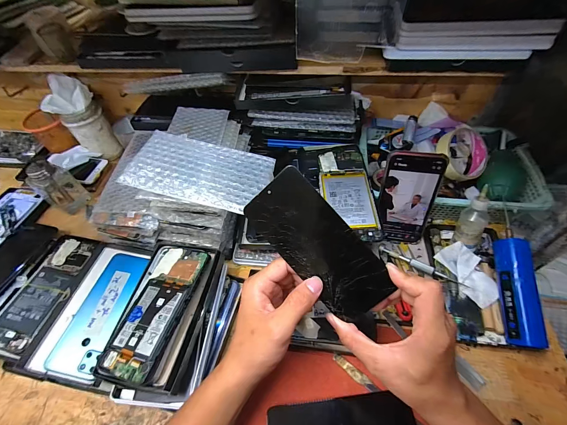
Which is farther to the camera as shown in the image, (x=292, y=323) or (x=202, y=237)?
(x=202, y=237)

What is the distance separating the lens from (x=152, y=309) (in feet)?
1.110

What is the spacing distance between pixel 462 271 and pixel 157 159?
443 millimetres

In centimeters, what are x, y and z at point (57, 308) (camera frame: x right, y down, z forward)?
(-30.6, 13.0, 37.4)

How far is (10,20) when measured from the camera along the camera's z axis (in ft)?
1.585

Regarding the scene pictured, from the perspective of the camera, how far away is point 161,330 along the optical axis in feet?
1.040

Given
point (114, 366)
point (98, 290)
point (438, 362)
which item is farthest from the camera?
point (98, 290)

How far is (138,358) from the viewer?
0.302 m

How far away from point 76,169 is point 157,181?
1.074 ft

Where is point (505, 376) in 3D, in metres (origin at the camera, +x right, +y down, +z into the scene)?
(0.266, 0.197, 0.330)

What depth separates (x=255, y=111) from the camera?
1.479 ft

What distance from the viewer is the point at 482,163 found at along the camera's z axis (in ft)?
1.498

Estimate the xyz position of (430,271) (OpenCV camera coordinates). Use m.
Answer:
(0.209, 0.083, 0.391)

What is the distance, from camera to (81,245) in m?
0.434

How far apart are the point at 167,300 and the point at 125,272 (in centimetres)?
11.4

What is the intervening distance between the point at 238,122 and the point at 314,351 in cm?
35.6

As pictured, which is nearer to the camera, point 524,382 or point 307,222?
point 307,222

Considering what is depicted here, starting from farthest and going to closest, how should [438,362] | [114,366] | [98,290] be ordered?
1. [98,290]
2. [114,366]
3. [438,362]

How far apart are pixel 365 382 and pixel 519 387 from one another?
17.9cm

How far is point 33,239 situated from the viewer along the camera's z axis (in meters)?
0.477

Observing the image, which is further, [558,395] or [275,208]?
[558,395]

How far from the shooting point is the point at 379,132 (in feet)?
1.744

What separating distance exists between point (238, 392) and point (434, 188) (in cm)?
34.8
